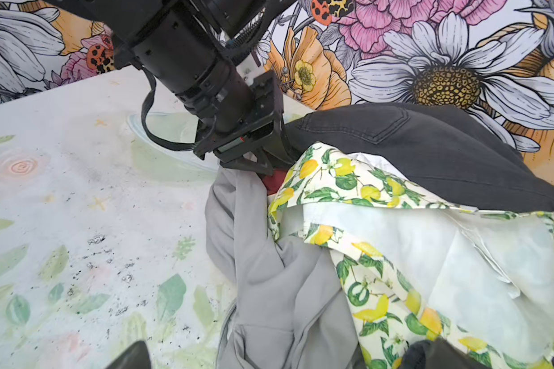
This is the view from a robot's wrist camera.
Input: would 2 inches of forward travel leave the gripper short of the grey garment @ (286, 319)
(Y/N)
Output: Y
